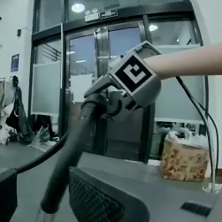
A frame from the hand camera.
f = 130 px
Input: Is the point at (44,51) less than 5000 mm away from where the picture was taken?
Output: yep
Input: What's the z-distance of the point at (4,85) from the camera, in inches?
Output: Roughly 86.2 in from the viewpoint.
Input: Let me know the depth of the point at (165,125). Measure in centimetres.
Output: I'd estimate 269.5 cm.
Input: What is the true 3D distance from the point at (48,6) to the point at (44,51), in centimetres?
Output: approx 143.0 cm
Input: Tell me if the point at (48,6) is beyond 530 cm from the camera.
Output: nope
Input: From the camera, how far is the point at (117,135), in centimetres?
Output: Roughly 265.7 cm.
